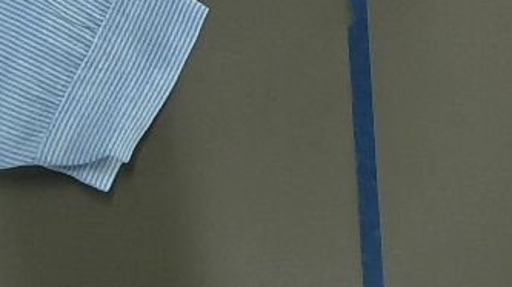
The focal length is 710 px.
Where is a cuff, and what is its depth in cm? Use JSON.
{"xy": [120, 88], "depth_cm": 34.3}
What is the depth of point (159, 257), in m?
0.346
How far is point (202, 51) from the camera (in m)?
0.346
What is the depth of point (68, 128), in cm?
33.7
